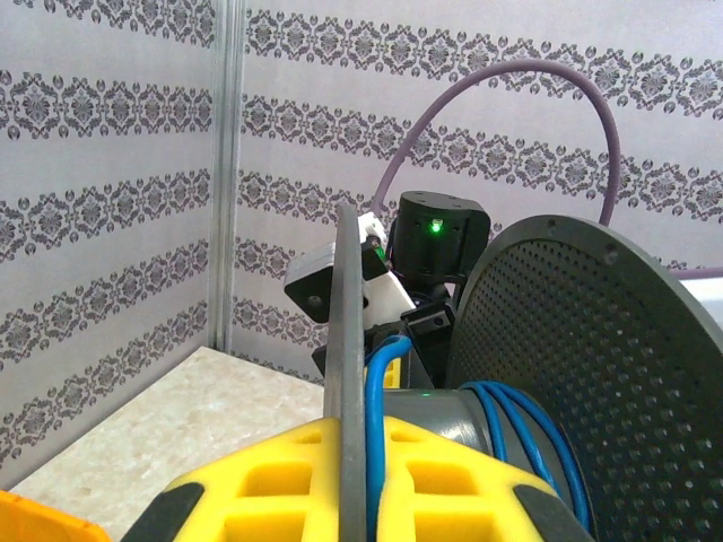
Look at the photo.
How big is the depth gap between the point at (375,60) and the perforated flange at (588,373) (mm)?
580
Next, the distance between the point at (122,286) and the perforated flange at (588,373). Give it in mm.
707
Figure out whether the point at (606,373) or the point at (92,313) is nearer the camera.
point at (606,373)
